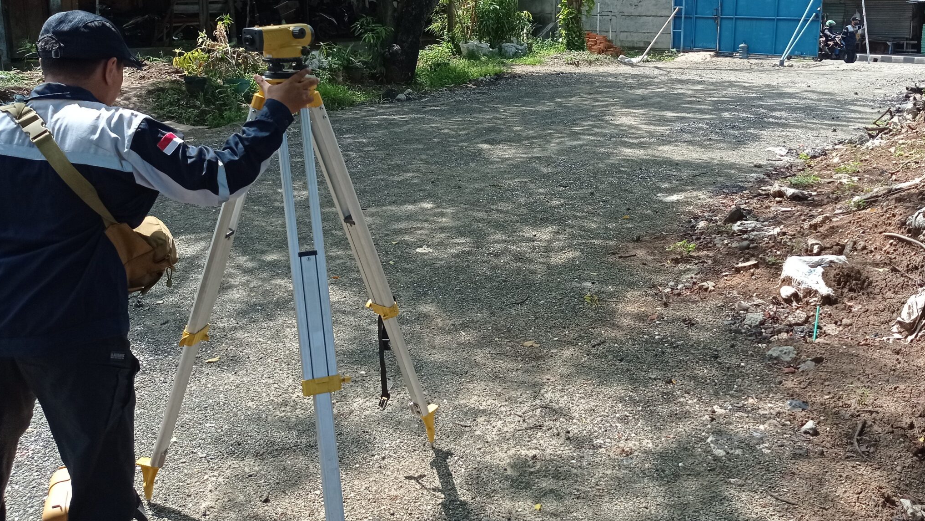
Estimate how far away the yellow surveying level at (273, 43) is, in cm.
240.2
